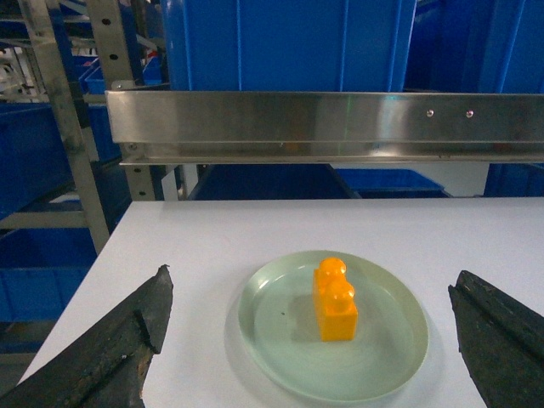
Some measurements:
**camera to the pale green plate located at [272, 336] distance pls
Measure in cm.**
Around 32.3 cm.

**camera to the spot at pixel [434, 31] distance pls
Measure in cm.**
Around 57.4 cm.

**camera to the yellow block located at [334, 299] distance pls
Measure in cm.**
Around 29.9 cm.

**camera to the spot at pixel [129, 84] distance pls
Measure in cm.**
Around 55.5 cm.

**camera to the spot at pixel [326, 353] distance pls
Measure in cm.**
Around 30.8 cm.

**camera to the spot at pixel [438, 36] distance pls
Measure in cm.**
Around 56.4 cm.

